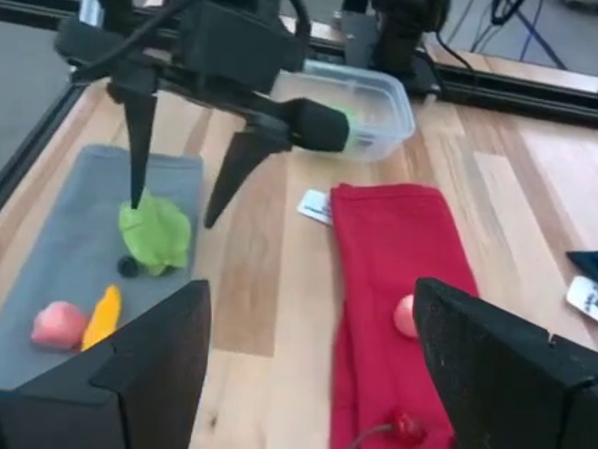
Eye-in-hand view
1. Would a rule saying the gripper must be to the left of the leaf located at (155, 226), in the camera's view, be satisfied? Format: JSON
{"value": "no"}
2. Does nudging the leaf located at (155, 226) toward the right edge of the picture mean closing in on the white tag located at (586, 299) sideways? Format: JSON
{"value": "yes"}
